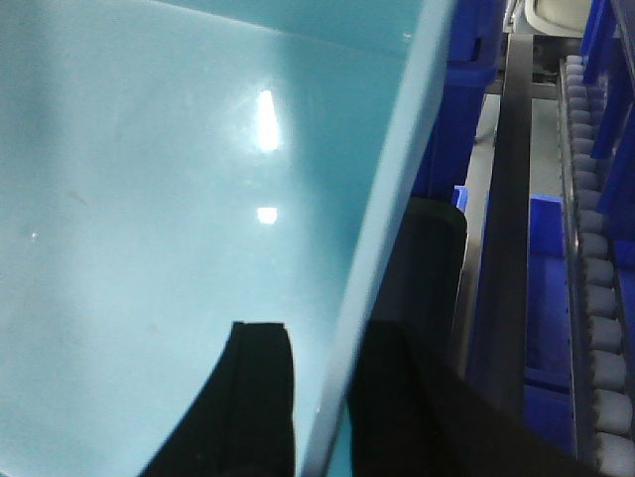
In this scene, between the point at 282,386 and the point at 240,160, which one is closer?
the point at 282,386

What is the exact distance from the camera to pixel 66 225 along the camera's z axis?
0.212 m

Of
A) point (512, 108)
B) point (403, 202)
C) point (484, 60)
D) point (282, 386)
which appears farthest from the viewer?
point (512, 108)

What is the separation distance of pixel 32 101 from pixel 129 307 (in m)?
0.101

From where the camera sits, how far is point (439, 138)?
1.519 feet

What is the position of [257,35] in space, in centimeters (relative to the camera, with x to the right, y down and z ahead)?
(-2.5, -8.0, 20.9)

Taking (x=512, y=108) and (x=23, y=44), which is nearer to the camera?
(x=23, y=44)

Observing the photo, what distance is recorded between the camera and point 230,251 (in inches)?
7.96

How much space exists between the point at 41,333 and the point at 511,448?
0.665 feet

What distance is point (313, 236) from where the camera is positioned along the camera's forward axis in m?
0.197

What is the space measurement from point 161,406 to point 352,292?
13.4cm

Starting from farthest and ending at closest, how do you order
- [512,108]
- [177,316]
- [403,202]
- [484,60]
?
[512,108] > [484,60] > [177,316] > [403,202]

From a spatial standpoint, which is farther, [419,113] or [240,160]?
[240,160]

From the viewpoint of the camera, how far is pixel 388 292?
0.421 m

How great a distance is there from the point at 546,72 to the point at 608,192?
36.6 cm

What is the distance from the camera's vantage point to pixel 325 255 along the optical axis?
0.196 m

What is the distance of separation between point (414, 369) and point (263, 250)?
4.68 inches

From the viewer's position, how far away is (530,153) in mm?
561

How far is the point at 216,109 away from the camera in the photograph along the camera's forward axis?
208 mm

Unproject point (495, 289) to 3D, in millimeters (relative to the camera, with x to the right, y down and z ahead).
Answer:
(156, 59, 428)

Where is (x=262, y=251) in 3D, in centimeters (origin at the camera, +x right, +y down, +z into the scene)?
(-2.2, 1.2, 20.0)

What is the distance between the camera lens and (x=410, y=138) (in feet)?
0.333

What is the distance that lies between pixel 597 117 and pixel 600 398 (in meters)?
0.423
